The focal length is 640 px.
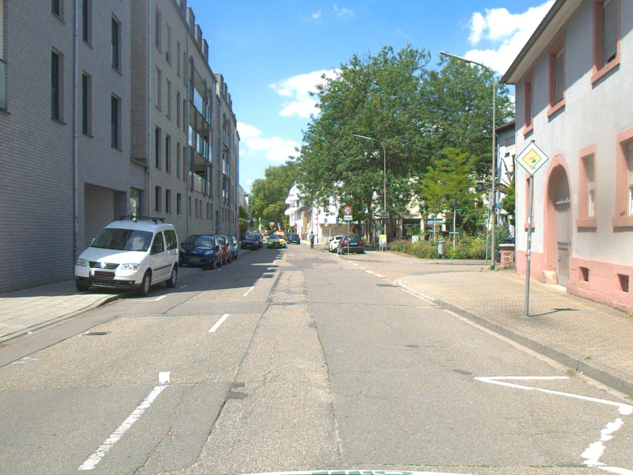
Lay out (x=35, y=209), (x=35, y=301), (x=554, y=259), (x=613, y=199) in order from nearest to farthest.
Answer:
(x=613, y=199) → (x=35, y=301) → (x=35, y=209) → (x=554, y=259)

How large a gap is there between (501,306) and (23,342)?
8.73 meters

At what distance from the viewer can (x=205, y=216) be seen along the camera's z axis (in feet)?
165

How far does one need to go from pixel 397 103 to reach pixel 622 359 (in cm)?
4638

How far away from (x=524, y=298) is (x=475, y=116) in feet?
134

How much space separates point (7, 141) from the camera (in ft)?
51.1

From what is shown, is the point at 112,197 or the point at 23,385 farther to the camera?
the point at 112,197

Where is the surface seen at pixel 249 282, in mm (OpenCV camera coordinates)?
(-2242, 1418, 21268)

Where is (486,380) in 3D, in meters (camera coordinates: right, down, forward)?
(1.83, 1.47, 6.87)

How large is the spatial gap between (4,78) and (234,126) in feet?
202

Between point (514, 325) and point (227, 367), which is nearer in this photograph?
point (227, 367)

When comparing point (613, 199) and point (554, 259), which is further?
point (554, 259)

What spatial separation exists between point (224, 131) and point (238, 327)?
59.9 m

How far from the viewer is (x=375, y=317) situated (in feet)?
39.4

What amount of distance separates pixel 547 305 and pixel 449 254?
2470cm

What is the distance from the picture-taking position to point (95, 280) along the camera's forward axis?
15496 mm

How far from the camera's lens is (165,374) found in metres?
7.06

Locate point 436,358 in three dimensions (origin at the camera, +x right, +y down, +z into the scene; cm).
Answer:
(154, 148, 819)

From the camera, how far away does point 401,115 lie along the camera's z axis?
5139 cm

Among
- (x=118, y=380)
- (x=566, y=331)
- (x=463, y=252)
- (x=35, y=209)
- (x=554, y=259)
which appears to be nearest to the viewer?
(x=118, y=380)

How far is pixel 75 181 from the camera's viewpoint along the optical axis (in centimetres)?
2013

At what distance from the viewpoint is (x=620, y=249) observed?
12.2m

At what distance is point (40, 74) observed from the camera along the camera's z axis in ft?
57.4
